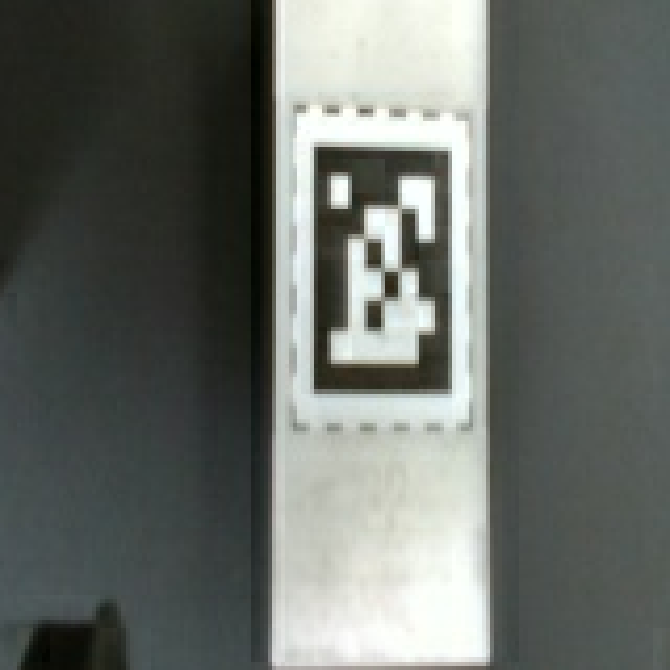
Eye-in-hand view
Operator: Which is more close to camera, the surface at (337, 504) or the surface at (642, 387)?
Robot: surface at (337, 504)
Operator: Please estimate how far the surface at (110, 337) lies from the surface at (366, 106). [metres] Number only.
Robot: 0.055
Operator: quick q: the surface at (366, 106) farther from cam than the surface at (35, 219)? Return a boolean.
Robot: False
